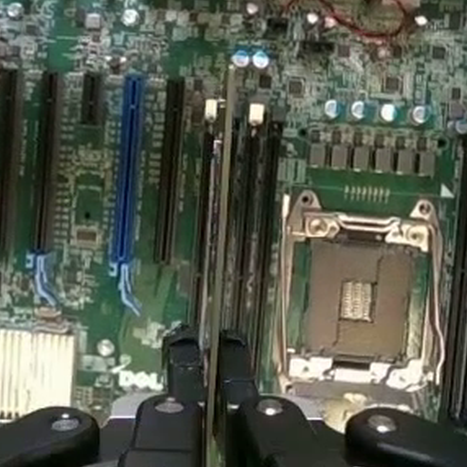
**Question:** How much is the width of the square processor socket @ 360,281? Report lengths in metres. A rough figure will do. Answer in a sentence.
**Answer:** To fit around the square processor socket @ 360,281, the fingers should spread 0.05 m.

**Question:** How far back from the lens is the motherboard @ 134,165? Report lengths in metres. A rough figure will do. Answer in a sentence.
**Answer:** Looking through the camera, the motherboard @ 134,165 is about 0.31 m away.

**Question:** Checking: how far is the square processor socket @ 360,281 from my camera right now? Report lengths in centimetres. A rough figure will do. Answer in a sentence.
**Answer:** Along the camera's viewing axis, the square processor socket @ 360,281 is 31 cm out.

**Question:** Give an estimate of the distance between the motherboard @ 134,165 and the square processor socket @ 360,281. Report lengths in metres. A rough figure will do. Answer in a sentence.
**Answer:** The straight-line distance between the motherboard @ 134,165 and the square processor socket @ 360,281 is 0.12 m.

